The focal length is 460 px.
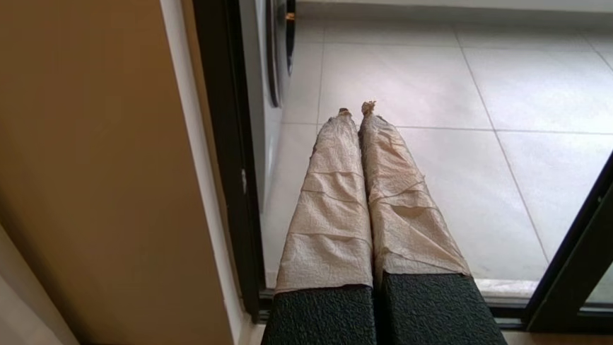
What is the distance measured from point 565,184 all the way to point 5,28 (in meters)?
1.420

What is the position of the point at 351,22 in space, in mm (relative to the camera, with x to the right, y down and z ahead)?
(205, -682, 2052)

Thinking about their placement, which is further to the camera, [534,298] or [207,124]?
[534,298]

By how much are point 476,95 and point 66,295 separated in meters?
1.445

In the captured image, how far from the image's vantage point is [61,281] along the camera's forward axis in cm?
76.7

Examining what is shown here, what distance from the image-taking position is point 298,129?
1.553 m

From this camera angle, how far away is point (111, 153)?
0.572 metres

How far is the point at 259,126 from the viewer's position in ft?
3.392

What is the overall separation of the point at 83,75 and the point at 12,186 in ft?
0.759

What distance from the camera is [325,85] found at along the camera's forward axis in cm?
173.7

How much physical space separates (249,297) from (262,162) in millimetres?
325

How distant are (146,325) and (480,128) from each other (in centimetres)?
120.3

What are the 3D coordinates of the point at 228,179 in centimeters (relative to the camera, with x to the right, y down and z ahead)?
(-12.2, 1.1, 72.3)

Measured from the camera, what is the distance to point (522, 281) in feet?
3.668

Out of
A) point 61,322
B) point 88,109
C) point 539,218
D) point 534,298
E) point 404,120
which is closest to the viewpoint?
point 88,109

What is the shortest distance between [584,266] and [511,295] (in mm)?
267

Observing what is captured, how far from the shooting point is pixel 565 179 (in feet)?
4.478

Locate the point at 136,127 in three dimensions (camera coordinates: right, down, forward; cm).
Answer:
(-20.0, -5.4, 54.3)

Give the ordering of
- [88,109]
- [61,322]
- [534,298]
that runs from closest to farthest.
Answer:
[88,109]
[61,322]
[534,298]

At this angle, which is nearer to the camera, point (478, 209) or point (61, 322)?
point (61, 322)

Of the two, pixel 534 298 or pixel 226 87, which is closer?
pixel 226 87

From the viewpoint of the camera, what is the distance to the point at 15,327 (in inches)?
24.96

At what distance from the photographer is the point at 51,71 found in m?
0.495
